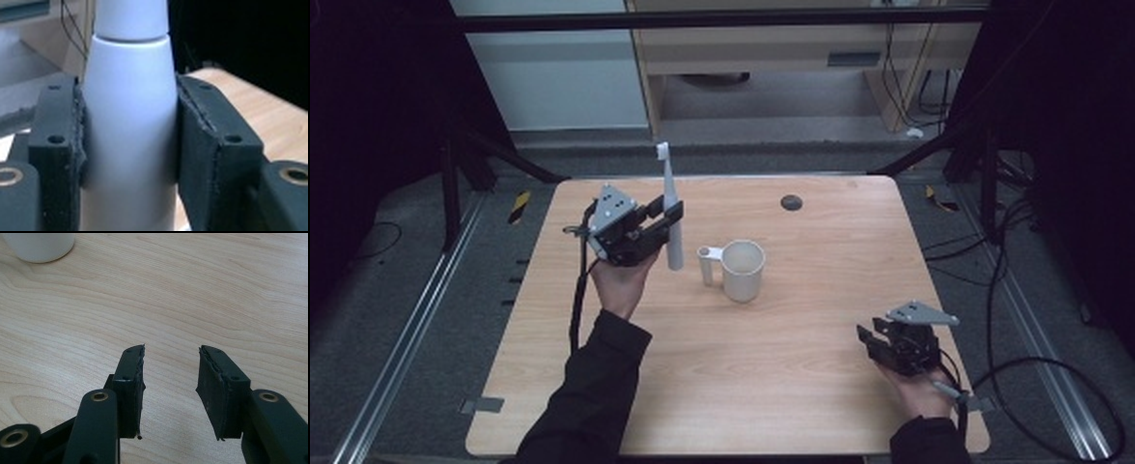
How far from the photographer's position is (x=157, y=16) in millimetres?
90

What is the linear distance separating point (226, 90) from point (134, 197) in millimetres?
550

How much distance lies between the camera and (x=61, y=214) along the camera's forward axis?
78 millimetres

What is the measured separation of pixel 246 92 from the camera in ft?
2.078

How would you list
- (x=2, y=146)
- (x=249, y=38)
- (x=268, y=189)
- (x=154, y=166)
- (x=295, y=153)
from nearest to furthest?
(x=268, y=189), (x=154, y=166), (x=2, y=146), (x=295, y=153), (x=249, y=38)

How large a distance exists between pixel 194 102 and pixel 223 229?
0.027m

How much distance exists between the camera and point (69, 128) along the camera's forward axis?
8.0cm

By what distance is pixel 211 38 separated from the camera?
5.067ft

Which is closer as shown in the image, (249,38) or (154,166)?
(154,166)

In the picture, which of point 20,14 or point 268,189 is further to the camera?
point 20,14

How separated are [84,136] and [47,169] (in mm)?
22

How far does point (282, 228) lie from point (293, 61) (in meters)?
1.298

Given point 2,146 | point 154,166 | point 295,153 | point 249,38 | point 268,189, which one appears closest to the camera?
point 268,189

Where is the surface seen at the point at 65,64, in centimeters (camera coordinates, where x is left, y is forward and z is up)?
(38.9, 178.8, 22.7)

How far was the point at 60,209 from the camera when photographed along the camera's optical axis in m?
0.077

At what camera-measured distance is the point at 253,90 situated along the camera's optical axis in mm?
644

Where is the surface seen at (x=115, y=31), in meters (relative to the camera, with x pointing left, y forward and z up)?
(0.008, 0.089, 0.018)

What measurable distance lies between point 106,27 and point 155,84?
1.7 centimetres

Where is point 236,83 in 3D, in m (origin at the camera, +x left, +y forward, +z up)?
(-0.121, 0.657, 0.050)

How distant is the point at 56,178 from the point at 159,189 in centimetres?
3.2

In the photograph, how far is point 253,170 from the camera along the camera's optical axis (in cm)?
8.1

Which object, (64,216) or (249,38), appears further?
(249,38)

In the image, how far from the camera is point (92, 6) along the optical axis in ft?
5.276
